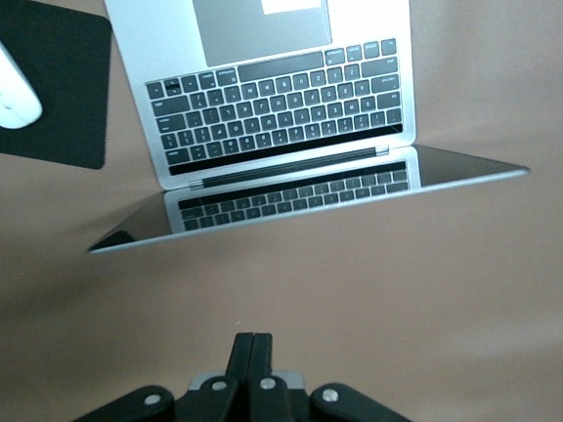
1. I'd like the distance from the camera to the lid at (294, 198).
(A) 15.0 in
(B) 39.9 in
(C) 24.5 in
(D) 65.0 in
A
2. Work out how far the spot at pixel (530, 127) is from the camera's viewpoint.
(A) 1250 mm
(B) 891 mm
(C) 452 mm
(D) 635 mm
C
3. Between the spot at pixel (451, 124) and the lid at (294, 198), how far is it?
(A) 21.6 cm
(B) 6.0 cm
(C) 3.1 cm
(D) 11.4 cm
A
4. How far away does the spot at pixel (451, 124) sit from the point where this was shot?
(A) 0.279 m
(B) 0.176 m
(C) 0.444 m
C
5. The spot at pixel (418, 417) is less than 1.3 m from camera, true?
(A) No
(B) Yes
B
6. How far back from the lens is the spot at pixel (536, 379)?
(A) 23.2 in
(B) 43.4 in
A
